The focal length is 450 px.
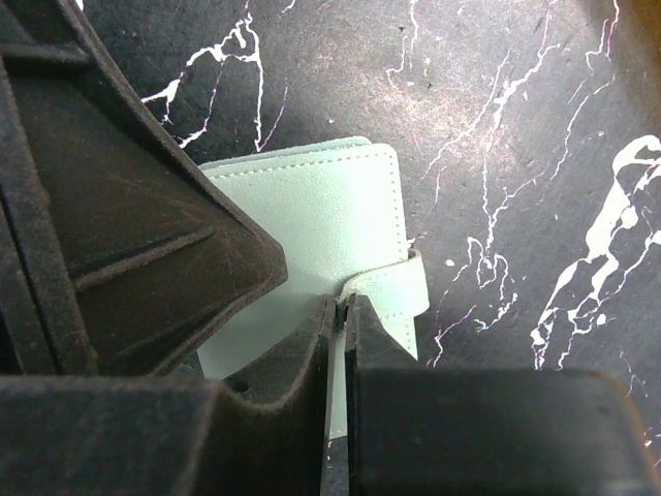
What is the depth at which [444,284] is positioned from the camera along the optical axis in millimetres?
170

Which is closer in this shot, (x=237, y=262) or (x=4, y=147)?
(x=4, y=147)

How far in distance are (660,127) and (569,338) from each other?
8.9cm

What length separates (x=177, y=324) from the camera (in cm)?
10.7

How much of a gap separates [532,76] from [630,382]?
0.14m

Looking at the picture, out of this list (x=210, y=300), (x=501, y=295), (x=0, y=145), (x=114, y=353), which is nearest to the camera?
(x=0, y=145)

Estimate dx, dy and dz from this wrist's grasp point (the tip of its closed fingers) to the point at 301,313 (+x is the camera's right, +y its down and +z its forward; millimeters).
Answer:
(-14, 4, 8)

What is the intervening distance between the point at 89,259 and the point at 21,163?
26 millimetres

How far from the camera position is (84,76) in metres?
0.09

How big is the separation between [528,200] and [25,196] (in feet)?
0.50

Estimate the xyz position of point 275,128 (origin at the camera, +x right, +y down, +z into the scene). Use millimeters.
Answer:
(-18, -40, 152)

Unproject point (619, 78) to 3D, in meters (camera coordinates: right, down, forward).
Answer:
(0.103, -0.061, 0.152)

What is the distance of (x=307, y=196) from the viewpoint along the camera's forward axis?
147 mm

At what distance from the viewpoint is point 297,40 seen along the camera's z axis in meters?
0.14

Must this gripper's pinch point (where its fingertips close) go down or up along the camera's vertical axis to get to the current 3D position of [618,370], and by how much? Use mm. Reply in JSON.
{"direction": "down", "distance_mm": 34}

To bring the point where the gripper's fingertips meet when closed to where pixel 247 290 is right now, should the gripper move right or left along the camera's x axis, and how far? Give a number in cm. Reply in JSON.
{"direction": "left", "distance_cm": 2.7}

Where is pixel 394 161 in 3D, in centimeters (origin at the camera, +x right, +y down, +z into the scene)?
(2.1, -2.8, 14.7)

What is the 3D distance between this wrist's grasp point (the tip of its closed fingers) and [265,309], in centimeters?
2.7

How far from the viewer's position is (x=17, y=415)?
3.3cm

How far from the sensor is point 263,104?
0.15m

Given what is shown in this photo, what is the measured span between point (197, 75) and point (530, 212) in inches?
4.95

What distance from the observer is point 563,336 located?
0.584ft

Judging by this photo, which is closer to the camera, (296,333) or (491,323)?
(296,333)

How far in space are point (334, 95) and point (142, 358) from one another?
3.95 inches

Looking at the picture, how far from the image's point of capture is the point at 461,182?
159mm

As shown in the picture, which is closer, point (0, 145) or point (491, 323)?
point (0, 145)

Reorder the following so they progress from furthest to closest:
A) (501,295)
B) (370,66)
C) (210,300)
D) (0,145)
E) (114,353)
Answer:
(501,295)
(370,66)
(210,300)
(114,353)
(0,145)
